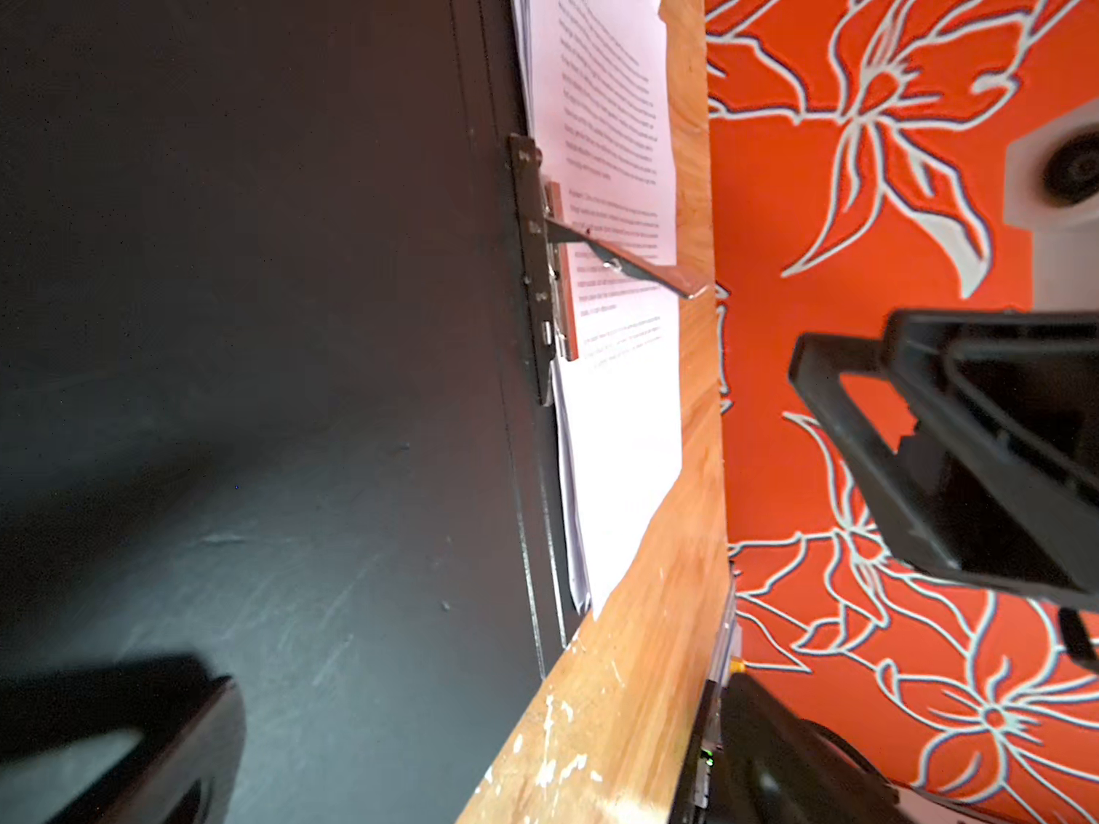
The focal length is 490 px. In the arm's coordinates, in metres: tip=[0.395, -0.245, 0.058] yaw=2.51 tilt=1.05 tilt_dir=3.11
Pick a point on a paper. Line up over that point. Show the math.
Paper: at (596, 44)
Going straight down, the gripper lands at: (333, 651)
Error right in the image ≈ 0.155 m
Error up in the image ≈ 0.239 m
Image right, in the arm's axes = (cos(yaw), sin(yaw)) = (cos(2.51), sin(2.51)) = (-0.807, 0.590)
Image up, in the arm's axes = (-sin(yaw), cos(yaw)) = (-0.590, -0.807)
Move = error right × image right + error up × image up = 0.155 × (-0.807, 0.590) + 0.239 × (-0.590, -0.807) = (-0.266, -0.101) m
New position = tip + move = (0.395, -0.245) + (-0.266, -0.101) = (0.129, -0.346) m
Length of the move = √((-0.266)² + (-0.101)²) = 0.285 m
Lined up before the move (within 0.02 m)? 0.285 ≥ 0.02, so no
